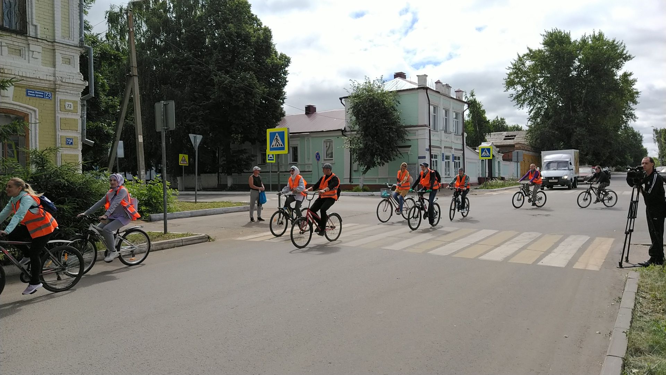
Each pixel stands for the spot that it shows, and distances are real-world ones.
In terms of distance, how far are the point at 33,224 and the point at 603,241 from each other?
11082 millimetres

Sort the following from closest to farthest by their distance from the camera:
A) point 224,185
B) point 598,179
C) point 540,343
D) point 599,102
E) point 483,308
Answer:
point 540,343 < point 483,308 < point 598,179 < point 224,185 < point 599,102

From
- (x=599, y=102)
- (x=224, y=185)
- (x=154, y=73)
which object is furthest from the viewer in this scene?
(x=599, y=102)

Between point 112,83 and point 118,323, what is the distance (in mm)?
37317

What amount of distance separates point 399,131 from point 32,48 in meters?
23.9

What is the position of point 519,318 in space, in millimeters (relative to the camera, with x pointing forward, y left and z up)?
(5180, -2068, -1451)

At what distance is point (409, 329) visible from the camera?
15.6 feet

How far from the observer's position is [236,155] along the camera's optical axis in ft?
129

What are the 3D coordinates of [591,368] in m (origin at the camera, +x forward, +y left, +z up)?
(3.90, -2.16, -1.52)

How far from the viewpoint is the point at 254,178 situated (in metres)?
14.7

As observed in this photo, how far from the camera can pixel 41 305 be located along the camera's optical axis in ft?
19.1

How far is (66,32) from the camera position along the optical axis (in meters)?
14.2

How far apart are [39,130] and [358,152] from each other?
22033 mm

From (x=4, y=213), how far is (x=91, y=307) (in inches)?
71.1

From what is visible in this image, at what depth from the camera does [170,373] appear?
373cm

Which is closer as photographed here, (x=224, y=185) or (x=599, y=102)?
(x=224, y=185)

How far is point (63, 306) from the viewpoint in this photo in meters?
5.74

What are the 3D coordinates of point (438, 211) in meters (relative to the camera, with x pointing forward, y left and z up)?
(13.85, -3.15, -0.73)

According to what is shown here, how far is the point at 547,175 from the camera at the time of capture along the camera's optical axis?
3309 centimetres

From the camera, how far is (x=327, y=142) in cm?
4041

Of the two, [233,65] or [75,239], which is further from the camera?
[233,65]

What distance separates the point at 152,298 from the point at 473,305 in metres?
4.00
